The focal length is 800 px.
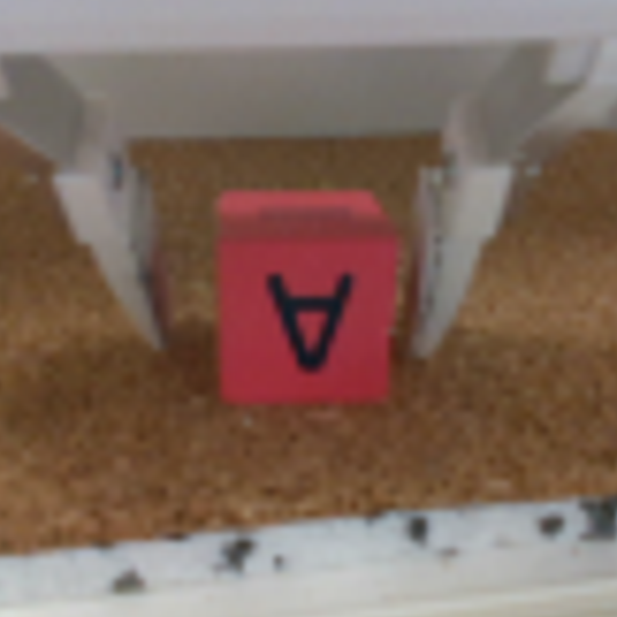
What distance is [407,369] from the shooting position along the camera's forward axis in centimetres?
17.9

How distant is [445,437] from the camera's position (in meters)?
0.154

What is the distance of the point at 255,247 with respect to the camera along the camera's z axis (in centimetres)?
15.1

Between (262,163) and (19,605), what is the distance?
0.857ft

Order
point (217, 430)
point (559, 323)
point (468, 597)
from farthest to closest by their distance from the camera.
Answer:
1. point (559, 323)
2. point (217, 430)
3. point (468, 597)

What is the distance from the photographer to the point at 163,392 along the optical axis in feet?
0.551

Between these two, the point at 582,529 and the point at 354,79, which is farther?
the point at 354,79

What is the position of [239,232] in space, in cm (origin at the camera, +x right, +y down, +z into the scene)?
(-1.3, -1.5, 15.4)

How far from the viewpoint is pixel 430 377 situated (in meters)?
0.176

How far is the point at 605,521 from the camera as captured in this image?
147mm

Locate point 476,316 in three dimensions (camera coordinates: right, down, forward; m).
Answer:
(0.043, 0.002, 0.208)

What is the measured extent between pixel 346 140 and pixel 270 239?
274mm

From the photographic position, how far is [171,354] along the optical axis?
0.606 feet

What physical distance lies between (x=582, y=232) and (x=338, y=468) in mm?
167

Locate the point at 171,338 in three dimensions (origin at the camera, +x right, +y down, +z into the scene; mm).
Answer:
(-33, 7, 191)

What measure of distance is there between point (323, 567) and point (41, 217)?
0.191 metres

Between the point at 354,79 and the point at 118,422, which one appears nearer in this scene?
the point at 118,422

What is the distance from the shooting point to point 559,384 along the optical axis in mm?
174

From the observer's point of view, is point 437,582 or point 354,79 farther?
point 354,79

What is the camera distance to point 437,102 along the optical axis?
453 mm

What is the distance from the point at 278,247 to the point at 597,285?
0.118 m

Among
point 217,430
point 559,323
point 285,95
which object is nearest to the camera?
point 217,430

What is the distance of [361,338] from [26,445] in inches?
2.62
